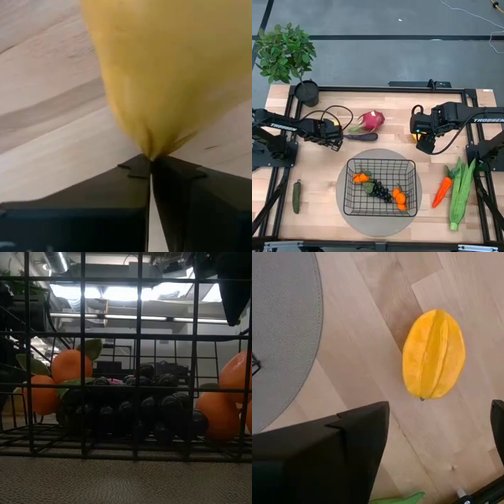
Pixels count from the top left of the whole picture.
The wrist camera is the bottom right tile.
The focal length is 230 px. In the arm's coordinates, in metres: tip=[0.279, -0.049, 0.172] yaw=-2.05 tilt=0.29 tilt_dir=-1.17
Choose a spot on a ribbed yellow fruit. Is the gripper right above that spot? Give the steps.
Ribbed yellow fruit: pixel (433, 355)
Spot straight below the gripper: (393, 373)
Gap right in the picture: about 0.036 m
Gap up in the picture: about 0.024 m
Picture right, in the arm's axes = (cos(yaw), sin(yaw)) = (cos(-2.05), sin(-2.05)) = (-0.461, -0.887)
Picture up, in the arm's axes = (-sin(yaw), cos(yaw)) = (0.887, -0.461)
Move = gap right * picture right + gap up * picture up = 0.036 * (-0.461, -0.887) + 0.024 * (0.887, -0.461) = (0.005, -0.043) m
Target = tip + move = (0.279, -0.049) + (0.005, -0.043) = (0.284, -0.092) m
Distance to move = sqrt(0.005^2 + (-0.043)^2) = 0.043 m
Lined up (within 0.02 m)? 0.043 >= 0.02, so no
